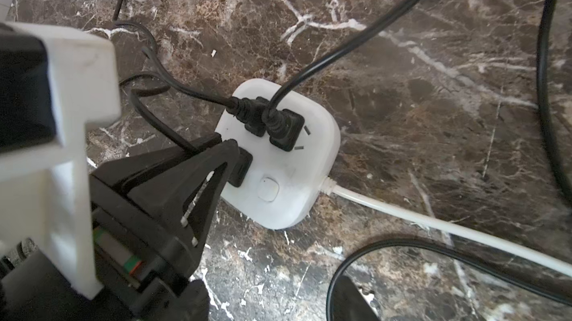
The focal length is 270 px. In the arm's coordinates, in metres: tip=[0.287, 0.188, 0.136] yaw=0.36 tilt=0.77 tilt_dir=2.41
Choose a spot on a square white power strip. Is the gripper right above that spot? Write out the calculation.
Square white power strip: at (276, 194)
Going straight down, the gripper lands at: (336, 243)
Error right in the picture ~ -0.037 m
Error up in the picture ~ 0.034 m
Picture right, in the arm's axes = (cos(yaw), sin(yaw)) = (cos(0.36), sin(0.36)) = (0.936, 0.352)
Picture up, in the arm's axes = (-sin(yaw), cos(yaw)) = (-0.352, 0.936)
Move = error right * picture right + error up * picture up = -0.037 * (0.936, 0.352) + 0.034 * (-0.352, 0.936) = (-0.047, 0.019) m
New position = tip + move = (0.287, 0.188) + (-0.047, 0.019) = (0.240, 0.207) m
Length of the move = sqrt((-0.047)**2 + 0.019**2) = 0.051 m
Lined up (within 0.02 m)? 0.051 >= 0.02, so no
